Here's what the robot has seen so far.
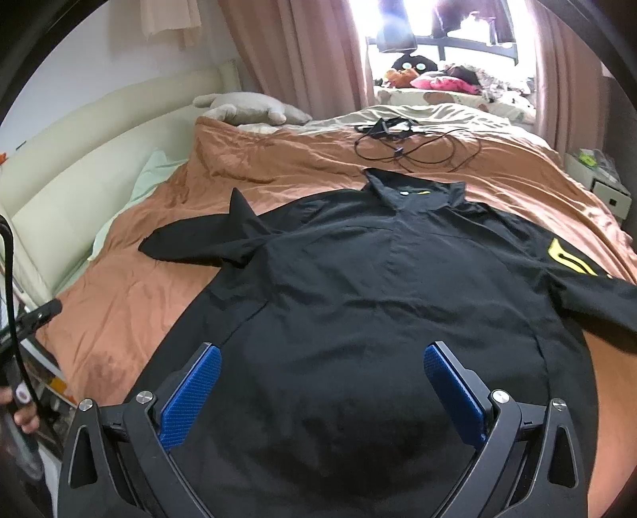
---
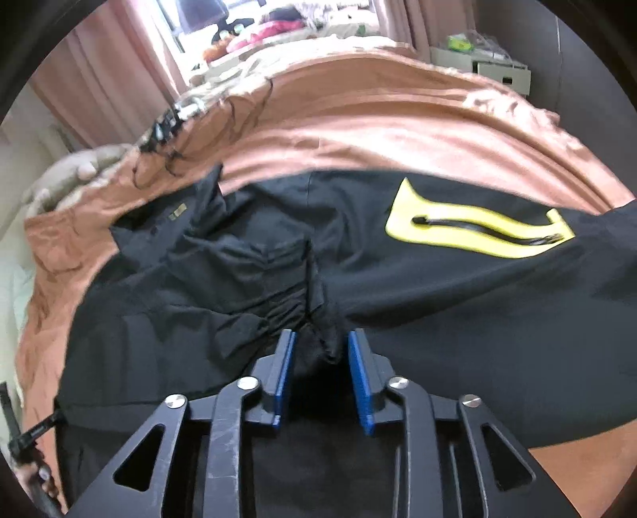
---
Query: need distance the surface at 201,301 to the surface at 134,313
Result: 11.7 centimetres
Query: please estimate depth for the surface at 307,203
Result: 22.8 centimetres
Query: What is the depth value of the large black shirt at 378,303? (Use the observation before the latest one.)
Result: 29.6 centimetres
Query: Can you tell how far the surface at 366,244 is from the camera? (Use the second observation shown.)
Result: 18.8 centimetres
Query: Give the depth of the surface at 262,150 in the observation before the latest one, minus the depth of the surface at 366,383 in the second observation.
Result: 69.3 centimetres
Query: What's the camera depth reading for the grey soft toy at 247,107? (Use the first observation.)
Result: 88.3 centimetres
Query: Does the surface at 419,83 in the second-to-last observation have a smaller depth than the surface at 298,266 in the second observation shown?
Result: no
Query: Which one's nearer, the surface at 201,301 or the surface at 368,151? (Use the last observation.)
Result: the surface at 201,301
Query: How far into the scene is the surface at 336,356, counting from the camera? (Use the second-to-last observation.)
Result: 24.6 centimetres
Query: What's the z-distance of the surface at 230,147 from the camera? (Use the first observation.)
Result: 80.4 centimetres
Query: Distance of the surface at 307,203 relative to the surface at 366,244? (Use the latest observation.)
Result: 7.7 centimetres
